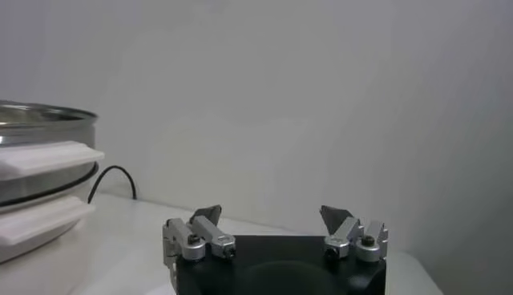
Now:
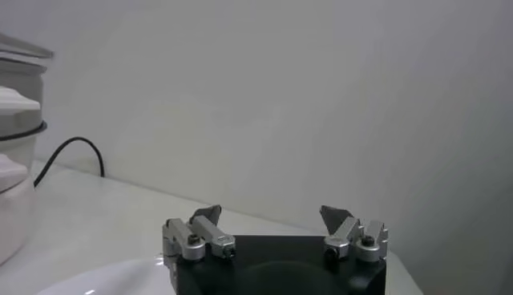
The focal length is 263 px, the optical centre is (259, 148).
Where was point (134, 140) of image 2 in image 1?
[162, 165]
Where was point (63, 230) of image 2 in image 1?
[113, 254]
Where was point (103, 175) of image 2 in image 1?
[135, 198]
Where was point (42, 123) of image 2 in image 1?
[95, 164]
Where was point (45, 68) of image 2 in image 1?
[96, 117]
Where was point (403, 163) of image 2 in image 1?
[416, 173]
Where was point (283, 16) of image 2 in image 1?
[295, 45]
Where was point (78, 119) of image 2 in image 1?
[110, 148]
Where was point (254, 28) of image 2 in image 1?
[269, 57]
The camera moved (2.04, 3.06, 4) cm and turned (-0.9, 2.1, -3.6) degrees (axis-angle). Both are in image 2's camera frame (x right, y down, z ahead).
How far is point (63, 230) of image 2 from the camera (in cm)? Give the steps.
Match in image 1: (113, 254)
Lens distortion: small
With the camera's turn undone = (113, 254) rotated by (0.9, -2.1, 3.6) degrees = (95, 242)
Disparity in x = 95 − 63 = 32 px
Pixels from centre = 95 − 259 = -164 px
Depth = (focal length × move right − pixels from centre × move ahead) / disparity = (263 × 2.04 − (-164) × 4) / 32 = (536.52 − (-656)) / 32 = 1192.52 / 32 = 37.3 cm
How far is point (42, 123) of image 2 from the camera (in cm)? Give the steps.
Match in image 1: (95, 164)
Lens distortion: small
With the camera's turn undone = (95, 164) rotated by (0.9, -2.1, 3.6) degrees = (81, 149)
Disparity in x = 81 − 42 = 39 px
Pixels from centre = 81 − 259 = -178 px
Depth = (focal length × move right − pixels from centre × move ahead) / disparity = (263 × 2.04 − (-178) × 4) / 39 = (536.52 − (-712)) / 39 = 1248.52 / 39 = 32.0 cm
